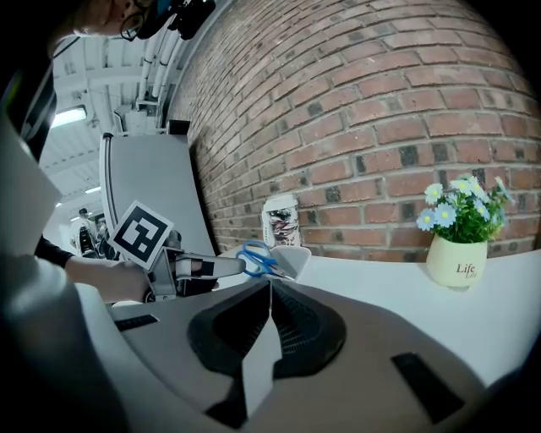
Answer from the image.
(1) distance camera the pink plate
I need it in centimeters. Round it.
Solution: Pink plate not found
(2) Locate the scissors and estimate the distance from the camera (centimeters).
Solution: 258,258, 23 cm
